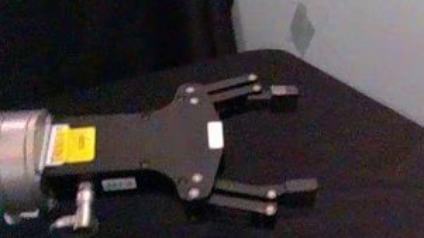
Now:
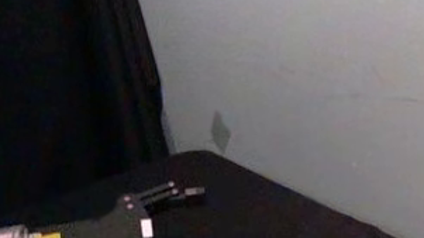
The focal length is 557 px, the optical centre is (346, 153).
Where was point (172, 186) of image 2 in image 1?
[253, 80]
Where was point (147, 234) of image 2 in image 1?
[215, 144]
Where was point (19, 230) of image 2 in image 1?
[37, 116]
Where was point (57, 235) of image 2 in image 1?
[90, 131]
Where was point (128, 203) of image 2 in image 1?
[192, 96]
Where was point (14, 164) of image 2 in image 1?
[66, 44]
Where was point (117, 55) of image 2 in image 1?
out of view
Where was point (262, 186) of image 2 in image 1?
[350, 99]
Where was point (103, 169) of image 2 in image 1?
[163, 62]
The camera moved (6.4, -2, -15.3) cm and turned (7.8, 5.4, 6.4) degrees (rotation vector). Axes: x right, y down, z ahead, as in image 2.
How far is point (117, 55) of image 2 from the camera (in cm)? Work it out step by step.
In image 1: out of view, so can't triangulate
Depth by eye ≈ 100.1 cm
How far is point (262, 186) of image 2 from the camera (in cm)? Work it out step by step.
In image 1: (350, 99)
Lens distortion: small
With the camera's turn undone = (350, 99) rotated by (-7.8, -5.4, -6.4) degrees = (296, 178)
Disparity in x = 296 - 262 = 34 px
Pixels from centre = 296 - 346 = -50 px
Depth = (focal length × move right - pixels from centre × move ahead) / disparity = (557 × 6.4 - (-50) × (-15.3)) / 34 = (3564.8 - 765) / 34 = 2799.8 / 34 = 82.3 cm
